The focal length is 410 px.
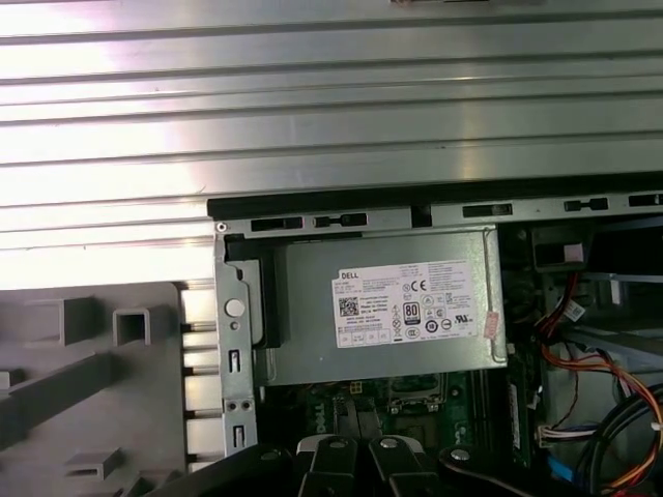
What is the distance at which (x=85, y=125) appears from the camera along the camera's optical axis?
382mm

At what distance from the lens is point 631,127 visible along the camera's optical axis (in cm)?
39.3

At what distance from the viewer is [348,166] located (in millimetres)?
386

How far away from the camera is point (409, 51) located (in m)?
0.391

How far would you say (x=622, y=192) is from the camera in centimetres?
21.9

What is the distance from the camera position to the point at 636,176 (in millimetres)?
219

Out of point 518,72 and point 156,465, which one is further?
point 518,72

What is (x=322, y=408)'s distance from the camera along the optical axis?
36.1 cm

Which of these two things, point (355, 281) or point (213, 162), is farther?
point (213, 162)

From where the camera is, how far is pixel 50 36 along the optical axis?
0.383 meters

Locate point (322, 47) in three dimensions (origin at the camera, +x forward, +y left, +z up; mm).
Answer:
(389, 9, 197)

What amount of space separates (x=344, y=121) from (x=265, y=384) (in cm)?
26.2

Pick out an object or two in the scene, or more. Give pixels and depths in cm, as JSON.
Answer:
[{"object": "power supply", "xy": [384, 310], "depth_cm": 22.4}]

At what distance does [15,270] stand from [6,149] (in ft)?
0.374

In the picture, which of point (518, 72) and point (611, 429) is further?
point (518, 72)

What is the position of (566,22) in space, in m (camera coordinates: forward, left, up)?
(0.396, -0.229, 0.227)

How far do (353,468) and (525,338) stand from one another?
1.009 feet

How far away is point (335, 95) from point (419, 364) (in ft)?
0.889
